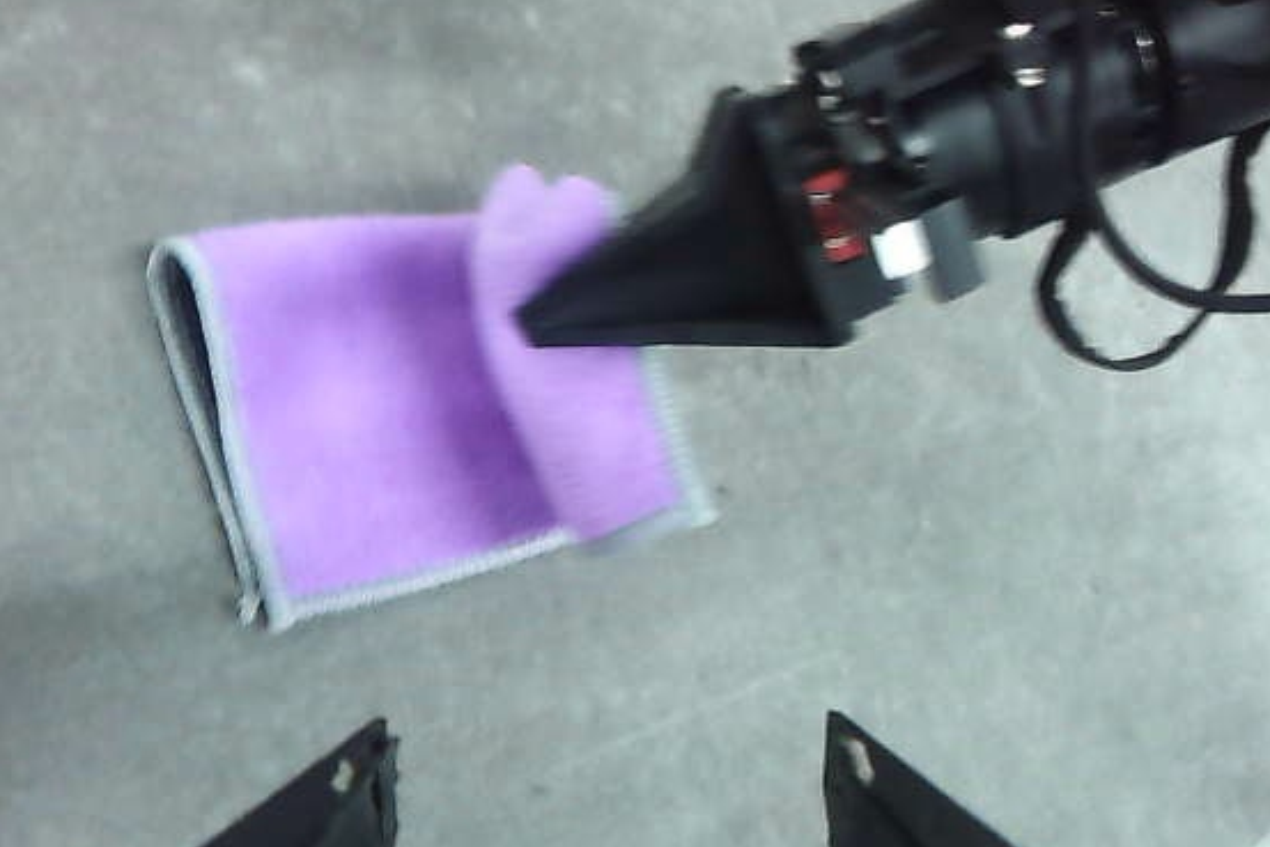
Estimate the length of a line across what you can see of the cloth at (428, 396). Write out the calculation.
Actual size ≈ 11.5 cm
Edge pixels: (383, 217), (473, 573)
Apparent size = √((473 - 383)² + (573 - 217)²) = 367 px
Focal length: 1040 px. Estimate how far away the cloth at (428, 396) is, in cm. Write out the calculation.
Depth = focal length · actual size / apparent size = 1040 · 11.5 / 367 = 32.6 cm
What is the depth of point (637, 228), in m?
0.268
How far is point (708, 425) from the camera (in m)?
0.387
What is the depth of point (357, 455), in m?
0.303
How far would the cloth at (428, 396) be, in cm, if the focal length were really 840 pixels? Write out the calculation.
Depth = focal length · actual size / apparent size = 840 · 11.5 / 367 = 26.3 cm
